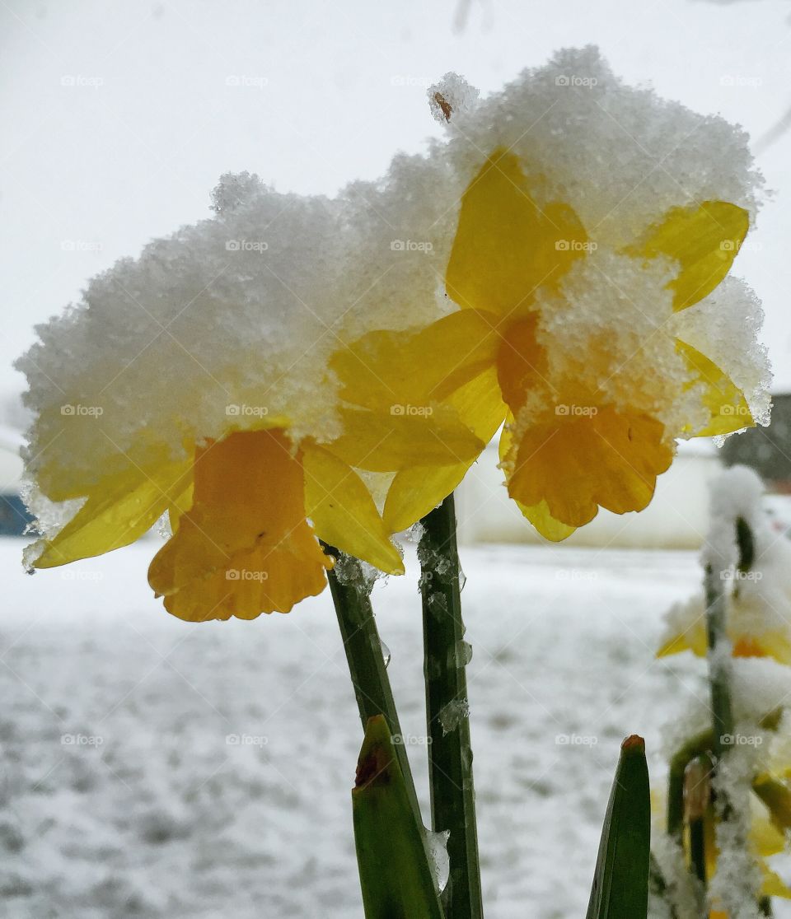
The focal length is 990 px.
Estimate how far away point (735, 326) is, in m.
0.198
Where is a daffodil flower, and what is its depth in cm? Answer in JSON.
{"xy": [521, 358], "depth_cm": 18.5}
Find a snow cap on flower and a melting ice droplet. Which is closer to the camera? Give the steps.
Snow cap on flower: pixel (393, 274), depth ≈ 18.3 cm
Melting ice droplet: pixel (440, 856), depth ≈ 20.5 cm
Depths: 18.3 < 20.5
Answer: snow cap on flower
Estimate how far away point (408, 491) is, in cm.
19.1
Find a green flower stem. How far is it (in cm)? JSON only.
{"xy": [366, 659], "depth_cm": 19.9}
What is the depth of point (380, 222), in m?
0.184
